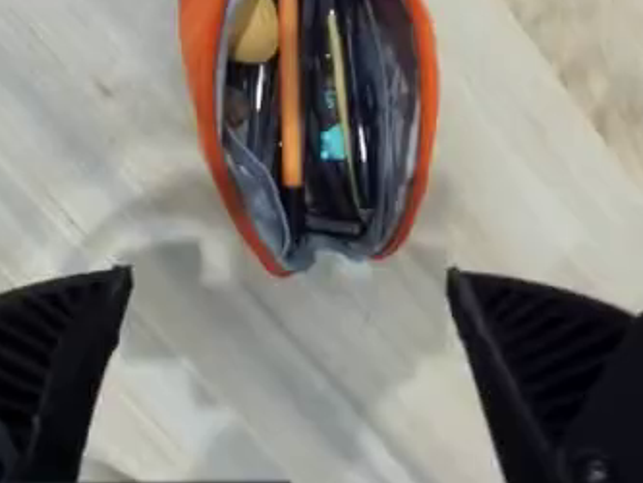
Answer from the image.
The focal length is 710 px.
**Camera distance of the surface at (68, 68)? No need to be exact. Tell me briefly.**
Around 15 inches.

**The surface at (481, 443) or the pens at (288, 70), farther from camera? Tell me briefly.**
The surface at (481, 443) is more distant.

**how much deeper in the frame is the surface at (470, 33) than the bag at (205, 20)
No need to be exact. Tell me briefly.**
Depth difference is 4 inches.

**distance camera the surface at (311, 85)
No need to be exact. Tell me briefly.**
Maybe 15 inches.

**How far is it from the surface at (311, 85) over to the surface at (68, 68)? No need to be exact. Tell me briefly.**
I get 5 inches.

